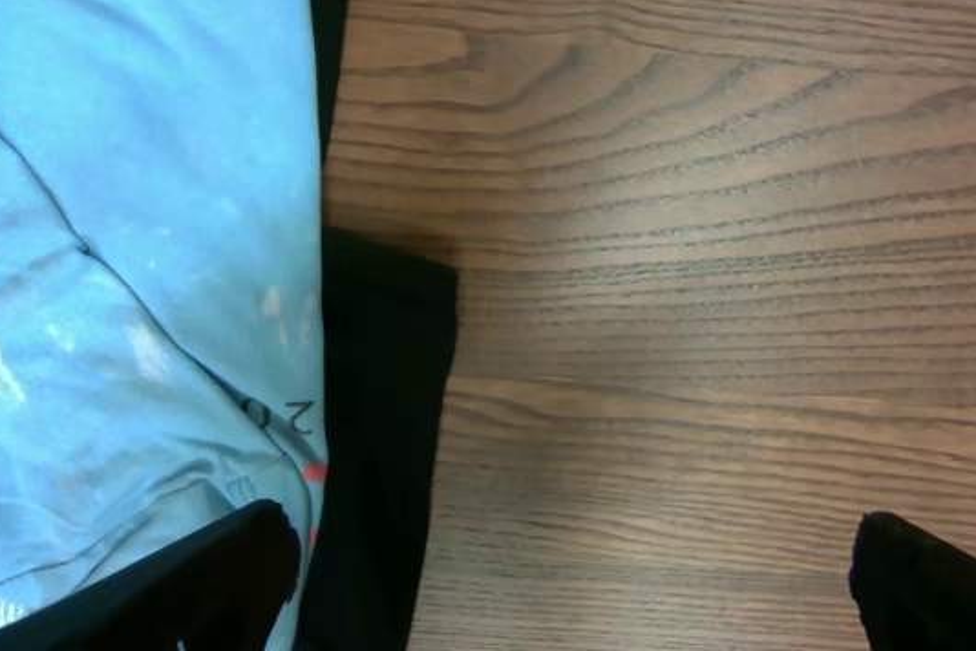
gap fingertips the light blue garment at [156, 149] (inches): 8
